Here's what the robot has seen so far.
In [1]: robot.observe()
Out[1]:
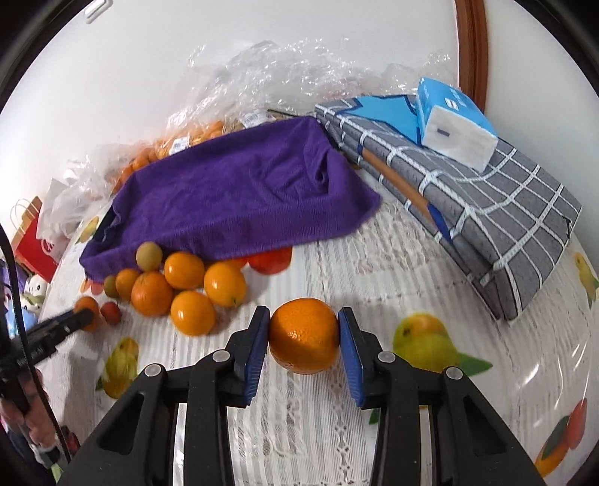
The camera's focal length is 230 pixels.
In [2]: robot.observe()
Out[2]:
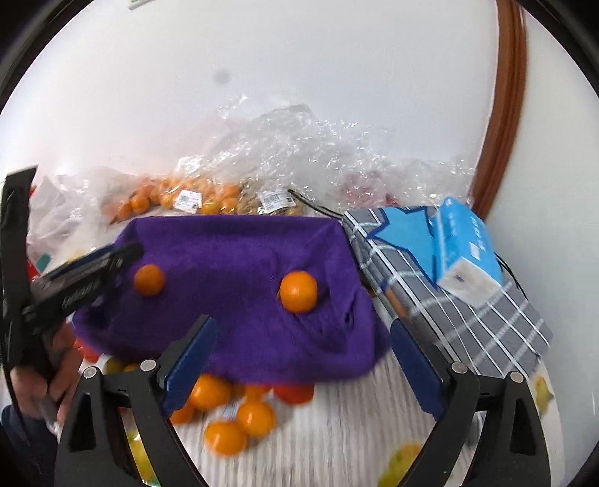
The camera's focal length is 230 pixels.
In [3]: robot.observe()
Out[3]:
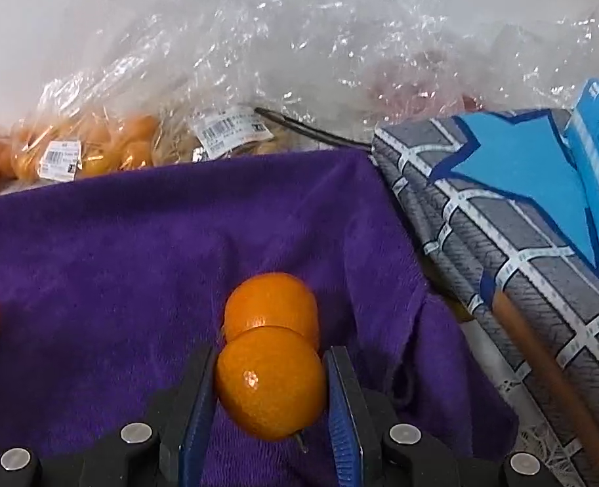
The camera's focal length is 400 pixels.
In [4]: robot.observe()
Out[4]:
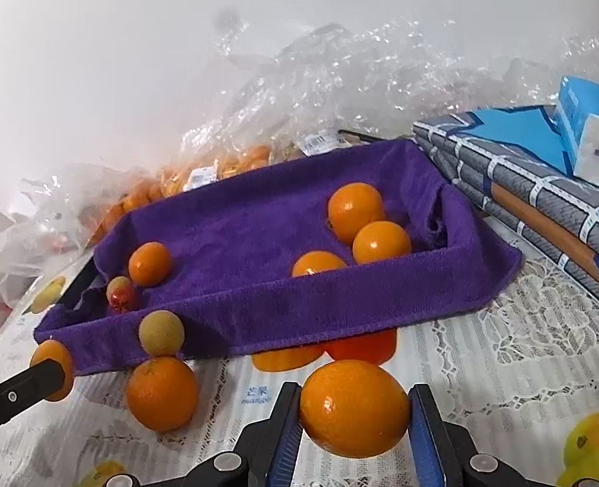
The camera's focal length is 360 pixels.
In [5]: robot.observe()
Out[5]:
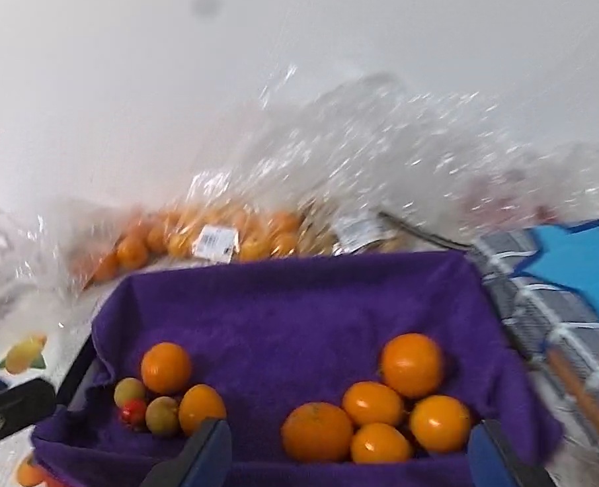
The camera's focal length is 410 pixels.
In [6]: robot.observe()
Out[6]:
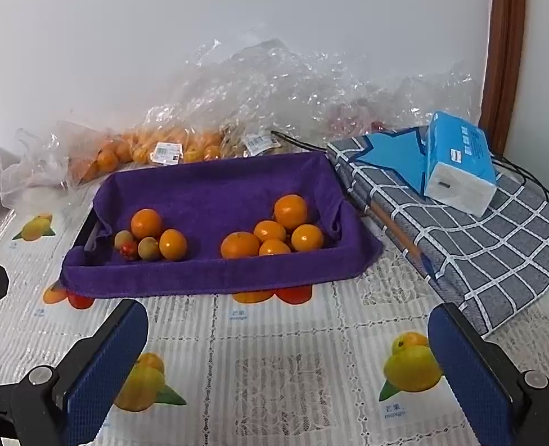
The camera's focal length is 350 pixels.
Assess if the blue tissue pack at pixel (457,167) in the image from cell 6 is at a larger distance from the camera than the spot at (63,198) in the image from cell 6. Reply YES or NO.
NO.
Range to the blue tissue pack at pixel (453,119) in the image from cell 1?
About 0.171 meters.
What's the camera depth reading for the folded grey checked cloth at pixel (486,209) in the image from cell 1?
About 0.151 meters.
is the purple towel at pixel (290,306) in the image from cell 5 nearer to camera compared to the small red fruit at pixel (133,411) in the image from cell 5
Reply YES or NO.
NO.
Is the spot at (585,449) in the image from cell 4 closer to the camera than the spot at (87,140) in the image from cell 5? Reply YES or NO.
YES.
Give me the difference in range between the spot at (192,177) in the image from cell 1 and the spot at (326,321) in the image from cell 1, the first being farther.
About 0.200 meters.
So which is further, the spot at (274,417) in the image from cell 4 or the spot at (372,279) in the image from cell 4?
The spot at (372,279) in the image from cell 4.
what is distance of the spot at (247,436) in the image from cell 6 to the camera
About 0.235 meters.
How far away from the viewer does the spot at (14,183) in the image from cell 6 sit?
About 0.408 meters.
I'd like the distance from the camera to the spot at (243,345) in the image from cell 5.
About 0.324 meters.
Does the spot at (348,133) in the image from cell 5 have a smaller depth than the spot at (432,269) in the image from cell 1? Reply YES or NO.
NO.
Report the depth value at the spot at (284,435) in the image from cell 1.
About 0.104 meters.
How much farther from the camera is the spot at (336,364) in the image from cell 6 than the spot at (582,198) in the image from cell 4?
0.127 meters.
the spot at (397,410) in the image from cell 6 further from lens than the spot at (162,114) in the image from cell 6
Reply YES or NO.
NO.
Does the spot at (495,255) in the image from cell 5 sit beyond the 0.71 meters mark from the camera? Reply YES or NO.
NO.
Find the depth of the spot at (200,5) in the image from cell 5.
About 0.435 meters.
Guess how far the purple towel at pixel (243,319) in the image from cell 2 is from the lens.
About 0.232 meters.
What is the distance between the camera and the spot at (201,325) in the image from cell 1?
About 0.144 meters.
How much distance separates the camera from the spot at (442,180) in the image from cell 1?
About 0.147 meters.
